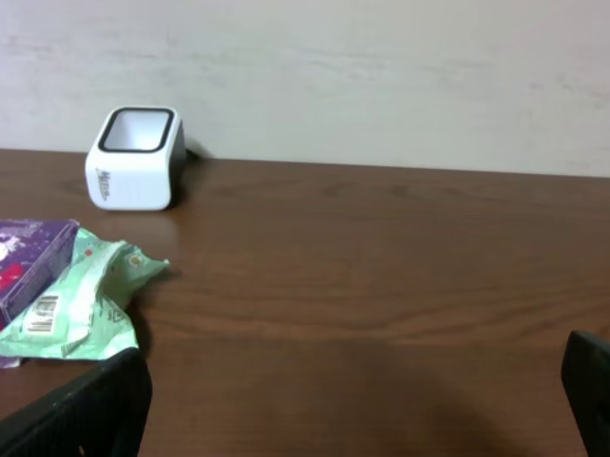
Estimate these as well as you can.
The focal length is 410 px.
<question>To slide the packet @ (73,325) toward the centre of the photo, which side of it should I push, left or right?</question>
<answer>Left.</answer>
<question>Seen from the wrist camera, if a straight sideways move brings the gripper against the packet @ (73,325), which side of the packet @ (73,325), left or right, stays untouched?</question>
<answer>Left.</answer>
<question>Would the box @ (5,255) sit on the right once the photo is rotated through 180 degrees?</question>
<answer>Yes.</answer>
